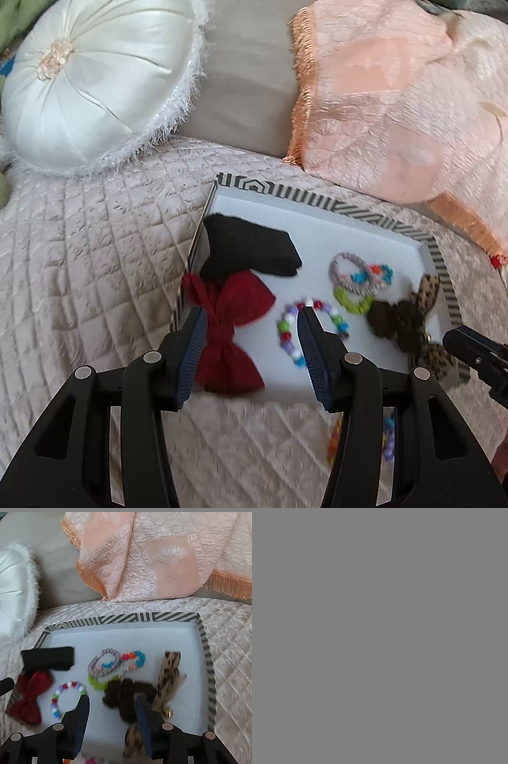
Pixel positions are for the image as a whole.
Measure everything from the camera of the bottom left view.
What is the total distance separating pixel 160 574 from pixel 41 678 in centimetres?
32.4

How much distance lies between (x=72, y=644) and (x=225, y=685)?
11.64 inches

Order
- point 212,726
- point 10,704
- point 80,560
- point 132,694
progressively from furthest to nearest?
point 80,560
point 10,704
point 132,694
point 212,726

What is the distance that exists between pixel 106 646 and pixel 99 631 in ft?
0.16

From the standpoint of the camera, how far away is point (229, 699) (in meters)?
0.15

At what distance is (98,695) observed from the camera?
0.20 metres

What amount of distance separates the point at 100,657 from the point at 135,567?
22.4 cm

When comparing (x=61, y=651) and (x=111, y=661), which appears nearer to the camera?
(x=111, y=661)

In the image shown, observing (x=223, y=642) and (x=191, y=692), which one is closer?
(x=191, y=692)

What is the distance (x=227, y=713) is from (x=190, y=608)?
22.2 centimetres

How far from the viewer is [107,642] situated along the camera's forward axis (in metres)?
0.27

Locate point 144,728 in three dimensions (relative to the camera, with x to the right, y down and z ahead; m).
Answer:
(0.013, 0.055, 0.078)

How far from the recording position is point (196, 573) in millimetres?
256

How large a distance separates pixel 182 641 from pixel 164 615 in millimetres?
53

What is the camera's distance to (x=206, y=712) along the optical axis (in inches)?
5.49

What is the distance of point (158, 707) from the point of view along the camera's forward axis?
0.16m

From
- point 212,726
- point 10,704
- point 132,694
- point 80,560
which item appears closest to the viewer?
point 212,726

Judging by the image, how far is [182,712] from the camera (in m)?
0.16

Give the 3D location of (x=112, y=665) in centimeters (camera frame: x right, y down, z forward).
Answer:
(-2.1, 4.4, 22.9)

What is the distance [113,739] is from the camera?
0.15 meters

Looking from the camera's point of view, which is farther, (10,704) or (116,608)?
(116,608)

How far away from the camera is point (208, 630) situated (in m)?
0.24

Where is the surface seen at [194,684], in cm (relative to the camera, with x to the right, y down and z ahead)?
(9.8, 6.0, 18.0)
